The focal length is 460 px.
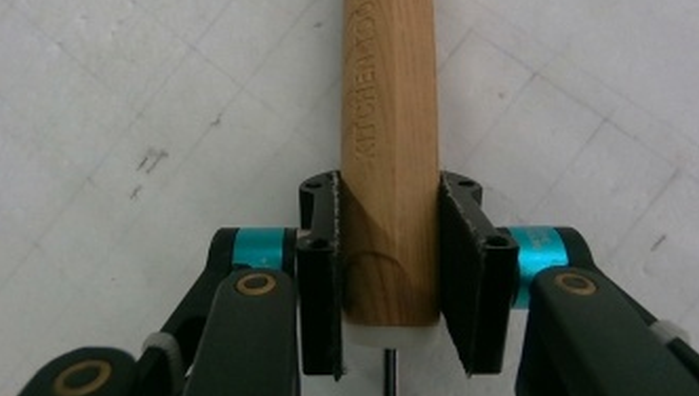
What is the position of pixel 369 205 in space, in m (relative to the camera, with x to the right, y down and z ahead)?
(0.004, 0.001, 0.091)

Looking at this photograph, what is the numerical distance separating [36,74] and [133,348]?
0.275ft

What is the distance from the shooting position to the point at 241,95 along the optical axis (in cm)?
12.0

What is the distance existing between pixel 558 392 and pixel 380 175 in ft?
0.16

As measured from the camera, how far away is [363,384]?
108 millimetres

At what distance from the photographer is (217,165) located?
0.12 meters

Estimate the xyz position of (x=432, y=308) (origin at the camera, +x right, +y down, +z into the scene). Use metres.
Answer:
(0.016, 0.021, 0.087)

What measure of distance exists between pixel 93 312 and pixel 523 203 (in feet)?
0.37

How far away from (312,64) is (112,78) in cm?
5.8

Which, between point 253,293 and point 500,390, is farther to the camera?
point 500,390

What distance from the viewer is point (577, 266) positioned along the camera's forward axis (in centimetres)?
7.7

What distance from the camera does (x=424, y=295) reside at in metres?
0.09

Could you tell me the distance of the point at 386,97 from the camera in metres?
0.09

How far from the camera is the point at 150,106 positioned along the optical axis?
0.12m

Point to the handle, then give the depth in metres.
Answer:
(388, 100), 0.090 metres

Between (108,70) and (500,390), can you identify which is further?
(108,70)

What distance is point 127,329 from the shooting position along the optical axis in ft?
0.39

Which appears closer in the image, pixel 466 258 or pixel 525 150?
pixel 466 258
